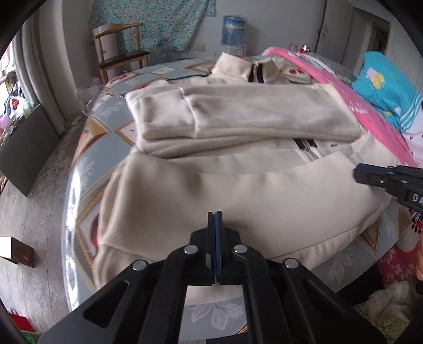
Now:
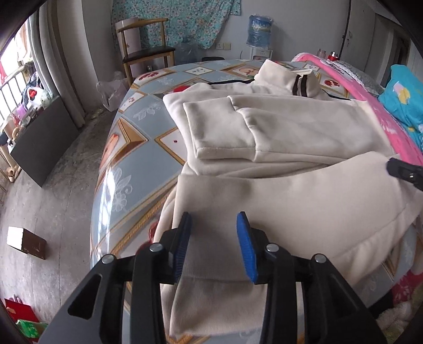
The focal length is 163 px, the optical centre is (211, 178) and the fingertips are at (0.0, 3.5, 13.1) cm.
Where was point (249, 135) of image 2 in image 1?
[190, 116]
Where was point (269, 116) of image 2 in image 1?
[214, 99]
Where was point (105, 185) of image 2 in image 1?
[74, 173]
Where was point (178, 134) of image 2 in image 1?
[134, 124]
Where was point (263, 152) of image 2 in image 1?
[202, 128]
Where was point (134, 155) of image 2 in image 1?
[97, 144]
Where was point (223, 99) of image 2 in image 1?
[175, 90]
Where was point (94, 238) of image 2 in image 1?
[64, 225]
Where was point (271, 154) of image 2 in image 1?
[210, 129]
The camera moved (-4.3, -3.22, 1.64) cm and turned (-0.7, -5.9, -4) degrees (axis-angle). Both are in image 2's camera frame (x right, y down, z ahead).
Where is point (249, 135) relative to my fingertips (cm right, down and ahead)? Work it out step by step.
Same point in image 1: (190, 116)
Lens distortion: too large to triangulate
Estimated depth ≈ 17.3 cm
Right of the camera ≈ 4.3 cm
Down from the camera ≈ -4.7 cm
Offset = (right, down, depth) − fingertips = (4.3, -4.7, 17.3) − (0.0, 3.5, 13.1) = (4.3, -8.2, 4.2) cm
Between the fingers? no
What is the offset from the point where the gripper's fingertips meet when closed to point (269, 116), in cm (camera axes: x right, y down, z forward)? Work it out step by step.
Same point in image 1: (214, 99)
Lens distortion: too large to triangulate
Estimated depth ≈ 19.8 cm
Right of the camera ≈ 7.7 cm
Down from the camera ≈ -8.4 cm
Offset = (right, down, depth) − fingertips = (7.7, -8.4, 19.8) − (0.0, 3.5, 13.1) = (7.7, -11.9, 6.7) cm
Between the fingers? no
